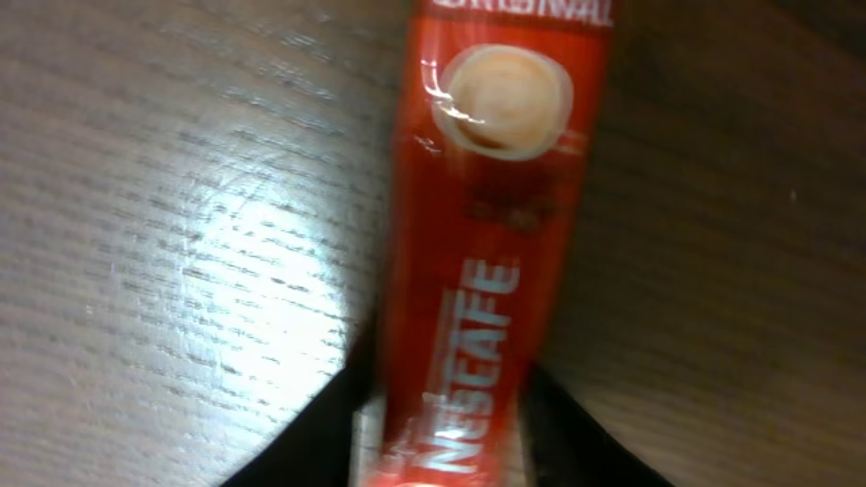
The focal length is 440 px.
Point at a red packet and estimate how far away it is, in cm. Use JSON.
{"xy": [504, 80], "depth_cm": 6.0}
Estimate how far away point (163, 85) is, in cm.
7.2
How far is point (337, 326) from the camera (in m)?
0.089
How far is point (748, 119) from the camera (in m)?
0.074
